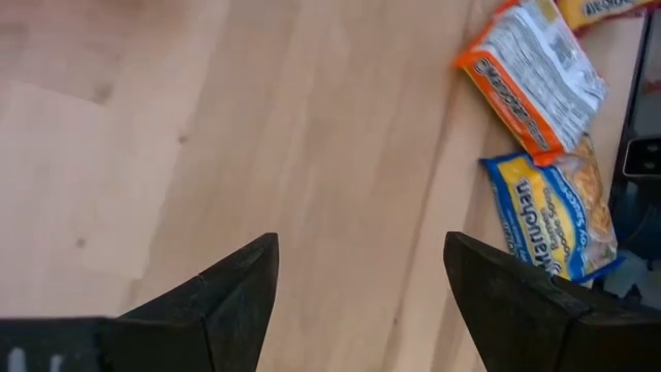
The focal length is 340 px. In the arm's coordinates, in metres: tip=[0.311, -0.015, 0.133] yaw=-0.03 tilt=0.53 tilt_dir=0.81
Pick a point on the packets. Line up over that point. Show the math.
Packets: pixel (532, 71)
Where the gripper would land: (277, 223)
Gap right in the picture ≈ 0.201 m
Gap up in the picture ≈ 0.122 m
Picture right, in the arm's axes = (cos(yaw), sin(yaw)) = (cos(-0.03), sin(-0.03)) = (1.000, -0.030)
Picture up, in the arm's axes = (-sin(yaw), cos(yaw)) = (0.030, 1.000)
Move = gap right × picture right + gap up × picture up = 0.201 × (1.000, -0.030) + 0.122 × (0.030, 1.000) = (0.205, 0.116) m
New position = tip + move = (0.311, -0.015) + (0.205, 0.116) = (0.516, 0.101) m
Length of the move = √(0.205² + 0.116²) = 0.236 m
Lined up already (within 0.02 m)? 0.236 ≥ 0.02, so no
